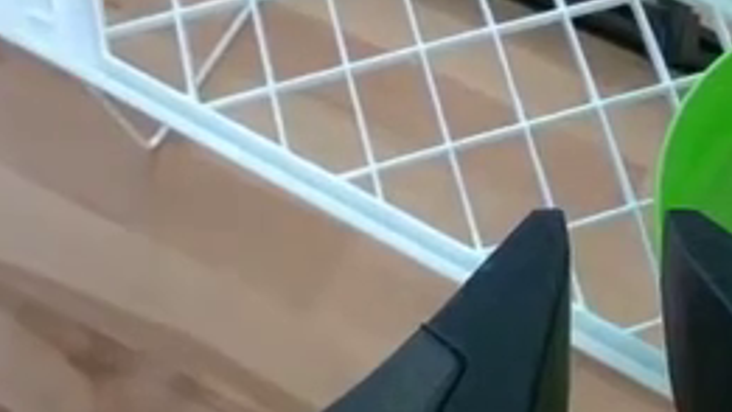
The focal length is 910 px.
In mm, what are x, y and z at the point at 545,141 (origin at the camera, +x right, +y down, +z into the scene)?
(86, -31, 434)

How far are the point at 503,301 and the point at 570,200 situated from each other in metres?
0.354

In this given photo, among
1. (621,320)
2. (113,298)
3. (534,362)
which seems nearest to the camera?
(534,362)

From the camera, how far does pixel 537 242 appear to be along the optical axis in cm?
9.4

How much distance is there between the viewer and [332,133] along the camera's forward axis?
0.451 m

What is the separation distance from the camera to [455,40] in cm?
44.3

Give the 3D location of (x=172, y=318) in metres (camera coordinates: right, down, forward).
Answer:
(-0.083, 0.049, 0.440)

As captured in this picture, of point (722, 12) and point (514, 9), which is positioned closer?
point (722, 12)

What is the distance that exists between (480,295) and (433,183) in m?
0.356

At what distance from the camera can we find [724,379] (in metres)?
0.081

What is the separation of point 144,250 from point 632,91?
9.45 inches

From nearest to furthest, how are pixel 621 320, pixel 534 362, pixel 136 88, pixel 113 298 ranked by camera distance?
pixel 534 362 < pixel 136 88 < pixel 621 320 < pixel 113 298

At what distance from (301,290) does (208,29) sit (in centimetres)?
14.2

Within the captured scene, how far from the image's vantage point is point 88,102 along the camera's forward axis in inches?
18.70

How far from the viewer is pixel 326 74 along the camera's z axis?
1.386 ft

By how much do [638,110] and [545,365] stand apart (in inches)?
15.00

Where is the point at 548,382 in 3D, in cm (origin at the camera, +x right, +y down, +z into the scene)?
(1.5, 1.4, 7.4)

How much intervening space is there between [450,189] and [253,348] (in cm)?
11.2

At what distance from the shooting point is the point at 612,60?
0.439 m

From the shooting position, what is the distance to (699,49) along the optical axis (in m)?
0.417

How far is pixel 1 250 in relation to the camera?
46.1 centimetres

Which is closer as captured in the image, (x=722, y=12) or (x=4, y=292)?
(x=722, y=12)
